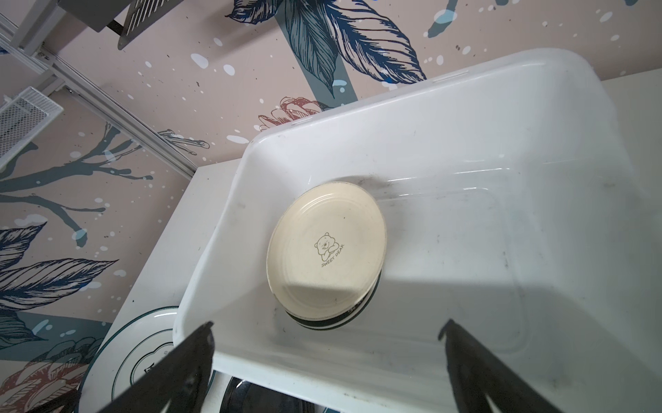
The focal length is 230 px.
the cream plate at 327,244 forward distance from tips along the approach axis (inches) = 9.1
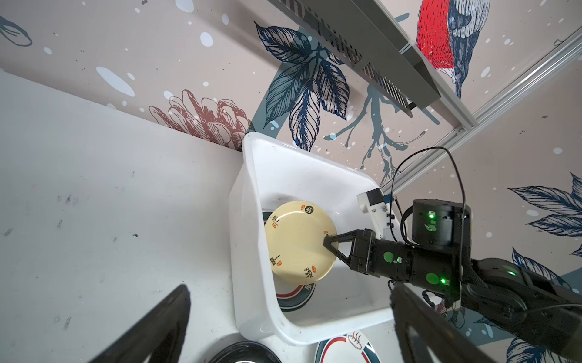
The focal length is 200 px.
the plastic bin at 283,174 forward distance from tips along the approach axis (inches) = 14.3
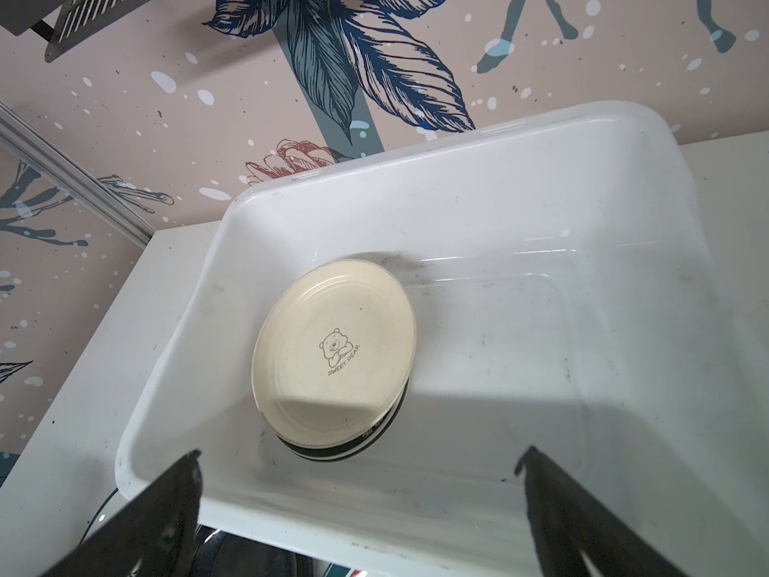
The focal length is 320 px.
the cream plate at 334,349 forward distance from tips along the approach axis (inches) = 9.2
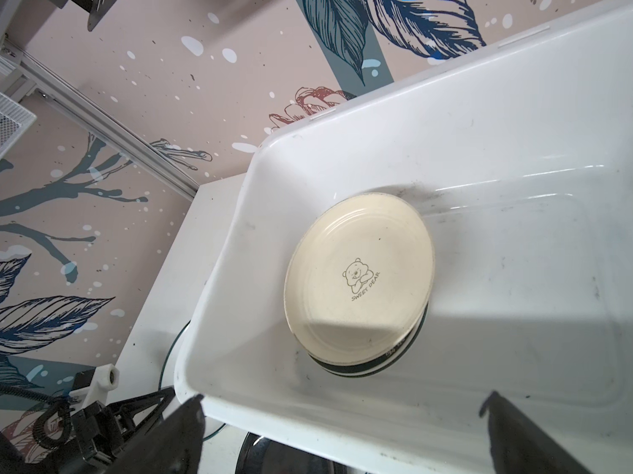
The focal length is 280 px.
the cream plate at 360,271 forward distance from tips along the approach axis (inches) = 9.4
